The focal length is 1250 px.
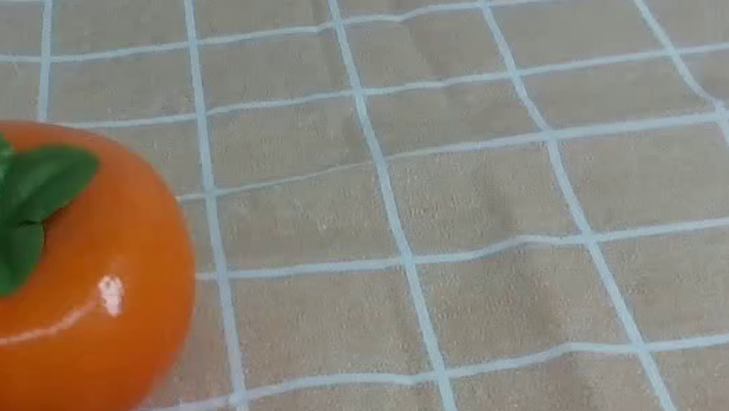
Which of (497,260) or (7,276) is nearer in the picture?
(7,276)

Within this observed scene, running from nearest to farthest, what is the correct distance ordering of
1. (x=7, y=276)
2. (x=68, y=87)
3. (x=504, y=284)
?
(x=7, y=276), (x=504, y=284), (x=68, y=87)

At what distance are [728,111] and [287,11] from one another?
0.473ft

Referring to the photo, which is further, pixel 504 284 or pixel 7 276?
pixel 504 284

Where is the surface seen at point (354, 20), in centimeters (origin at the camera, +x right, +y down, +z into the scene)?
(-0.3, -6.1, 41.7)

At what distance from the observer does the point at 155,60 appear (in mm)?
405

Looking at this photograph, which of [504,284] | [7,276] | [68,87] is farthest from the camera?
[68,87]

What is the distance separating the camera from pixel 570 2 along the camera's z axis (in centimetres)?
41.9

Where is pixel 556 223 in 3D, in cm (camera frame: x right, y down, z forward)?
(5.0, 0.5, 33.6)

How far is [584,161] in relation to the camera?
35.5 centimetres

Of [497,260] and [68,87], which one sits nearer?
[497,260]

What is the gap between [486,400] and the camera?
0.290 metres

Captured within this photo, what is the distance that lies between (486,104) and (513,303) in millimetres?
84

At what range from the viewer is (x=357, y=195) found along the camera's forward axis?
1.140ft

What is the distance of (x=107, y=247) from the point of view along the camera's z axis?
25.5cm

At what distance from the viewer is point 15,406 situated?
244 millimetres

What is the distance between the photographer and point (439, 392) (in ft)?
0.957

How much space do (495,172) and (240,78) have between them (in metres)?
0.091

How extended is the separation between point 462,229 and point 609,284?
0.041 m

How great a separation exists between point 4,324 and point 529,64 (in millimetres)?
205

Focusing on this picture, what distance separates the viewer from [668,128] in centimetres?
36.6

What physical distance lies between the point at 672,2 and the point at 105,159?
0.715ft

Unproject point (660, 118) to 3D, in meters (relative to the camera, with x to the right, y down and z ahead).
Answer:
(0.084, -0.024, 0.370)
